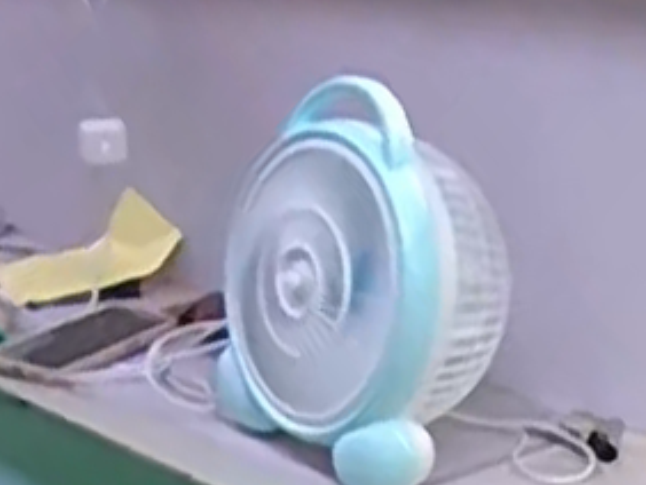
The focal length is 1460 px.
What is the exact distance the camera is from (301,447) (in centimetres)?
104.4

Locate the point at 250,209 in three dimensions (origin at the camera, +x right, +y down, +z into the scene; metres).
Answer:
(-0.052, -0.024, 1.049)

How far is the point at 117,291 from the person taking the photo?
4.768ft

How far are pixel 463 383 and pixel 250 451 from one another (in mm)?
183

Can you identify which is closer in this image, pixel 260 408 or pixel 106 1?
pixel 260 408

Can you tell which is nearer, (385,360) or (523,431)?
(385,360)

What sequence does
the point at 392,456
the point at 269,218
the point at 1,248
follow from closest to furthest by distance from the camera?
the point at 392,456 → the point at 269,218 → the point at 1,248

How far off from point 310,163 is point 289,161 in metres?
0.015

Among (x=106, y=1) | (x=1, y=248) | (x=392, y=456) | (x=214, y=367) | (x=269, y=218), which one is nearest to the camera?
(x=392, y=456)

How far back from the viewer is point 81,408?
3.829 feet

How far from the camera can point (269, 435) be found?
1054 mm

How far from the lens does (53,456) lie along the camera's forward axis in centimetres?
115.6

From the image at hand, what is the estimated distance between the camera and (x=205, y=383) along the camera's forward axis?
46.49 inches

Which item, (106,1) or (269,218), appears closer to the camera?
(269,218)

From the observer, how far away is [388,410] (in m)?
0.949

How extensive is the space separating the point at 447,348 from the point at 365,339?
0.061 meters

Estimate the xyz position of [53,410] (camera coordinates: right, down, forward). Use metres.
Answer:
(-0.214, 0.134, 1.158)

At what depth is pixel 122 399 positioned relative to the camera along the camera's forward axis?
3.857 feet

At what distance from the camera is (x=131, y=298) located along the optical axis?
1.462m

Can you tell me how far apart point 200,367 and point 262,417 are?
0.439ft

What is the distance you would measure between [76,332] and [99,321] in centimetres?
2.8

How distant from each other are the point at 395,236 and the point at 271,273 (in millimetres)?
139

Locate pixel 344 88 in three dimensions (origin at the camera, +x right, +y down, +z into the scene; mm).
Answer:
(15, -108, 1020)
